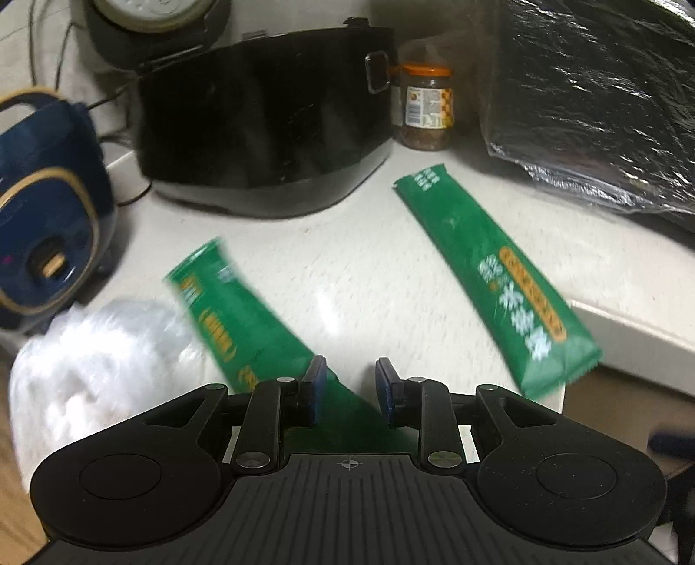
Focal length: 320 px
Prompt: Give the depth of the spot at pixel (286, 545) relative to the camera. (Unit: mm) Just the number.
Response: 39

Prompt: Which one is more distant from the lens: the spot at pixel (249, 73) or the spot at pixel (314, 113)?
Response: spot at pixel (314, 113)

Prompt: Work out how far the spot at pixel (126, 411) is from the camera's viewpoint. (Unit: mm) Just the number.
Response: 124

